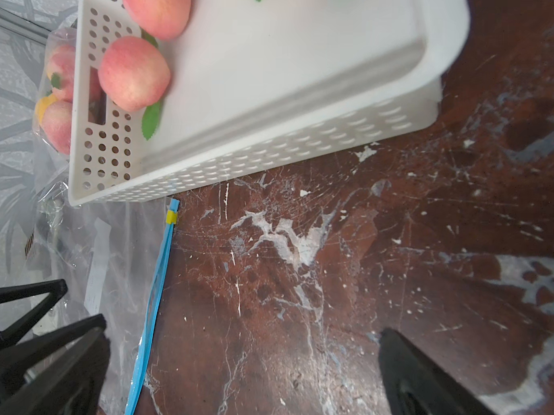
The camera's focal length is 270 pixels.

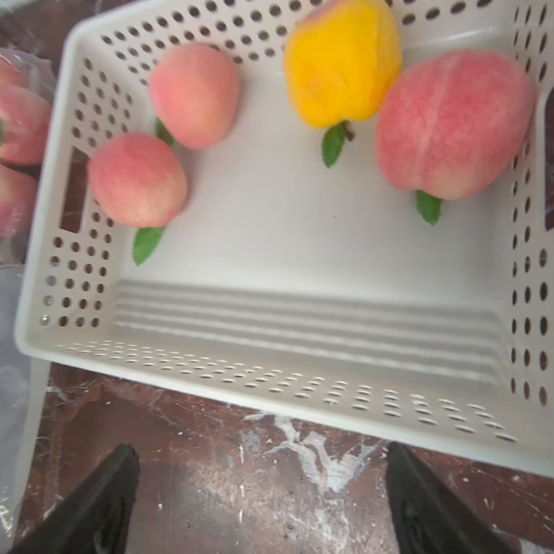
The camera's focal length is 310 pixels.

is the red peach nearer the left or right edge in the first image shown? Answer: left
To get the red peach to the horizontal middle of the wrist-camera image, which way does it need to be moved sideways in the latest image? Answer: right
